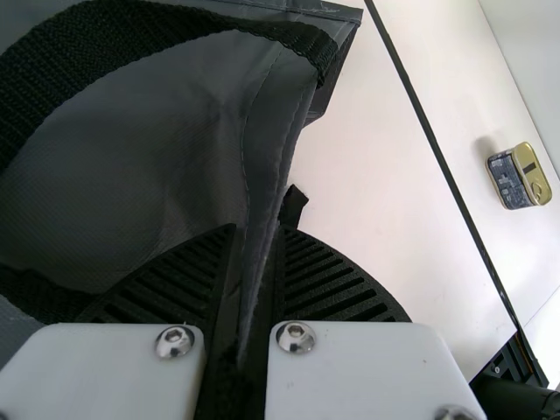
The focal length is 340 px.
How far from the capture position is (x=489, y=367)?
0.449 metres

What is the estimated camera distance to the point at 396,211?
430mm

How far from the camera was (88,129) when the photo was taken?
8.57 inches

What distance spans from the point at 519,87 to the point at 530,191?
10.52 inches

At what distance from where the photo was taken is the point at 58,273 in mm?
190

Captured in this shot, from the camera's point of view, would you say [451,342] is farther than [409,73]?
No

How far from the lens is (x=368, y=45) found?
47.7 cm

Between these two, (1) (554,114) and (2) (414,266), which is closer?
(2) (414,266)

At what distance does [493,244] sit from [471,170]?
117 millimetres

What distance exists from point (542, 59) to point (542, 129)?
0.127 m

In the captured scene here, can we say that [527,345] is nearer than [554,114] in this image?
Yes

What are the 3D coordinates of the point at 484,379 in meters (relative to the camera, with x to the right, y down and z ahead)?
(0.266, 0.228, 0.440)

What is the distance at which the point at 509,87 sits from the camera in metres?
0.636

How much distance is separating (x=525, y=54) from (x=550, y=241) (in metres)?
0.346

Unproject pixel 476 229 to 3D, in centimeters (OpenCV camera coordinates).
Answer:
(29.0, 3.7, 50.0)

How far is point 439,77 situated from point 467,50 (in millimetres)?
118

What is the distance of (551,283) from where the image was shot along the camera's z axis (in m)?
0.566

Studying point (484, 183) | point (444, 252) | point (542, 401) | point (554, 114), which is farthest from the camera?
point (554, 114)

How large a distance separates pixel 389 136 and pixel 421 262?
0.558 ft

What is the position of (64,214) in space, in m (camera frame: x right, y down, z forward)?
(-0.123, 0.006, 0.192)

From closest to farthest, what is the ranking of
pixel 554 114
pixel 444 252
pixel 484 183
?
pixel 444 252 < pixel 484 183 < pixel 554 114

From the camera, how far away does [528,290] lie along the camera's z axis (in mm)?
530

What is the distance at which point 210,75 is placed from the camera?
243 mm
